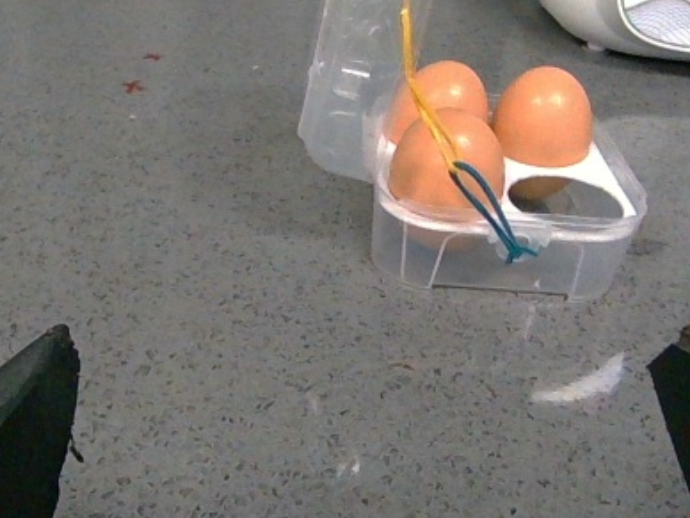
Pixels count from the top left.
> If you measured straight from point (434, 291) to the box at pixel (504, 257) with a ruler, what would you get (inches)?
roughly 1.2 inches
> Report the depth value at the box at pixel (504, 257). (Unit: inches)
roughly 10.0 inches
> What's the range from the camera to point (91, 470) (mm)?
roughly 197 millimeters
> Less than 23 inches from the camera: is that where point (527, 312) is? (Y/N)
Y
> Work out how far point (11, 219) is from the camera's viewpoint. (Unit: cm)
roughly 28.4 centimeters
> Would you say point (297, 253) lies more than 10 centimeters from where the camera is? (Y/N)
Y
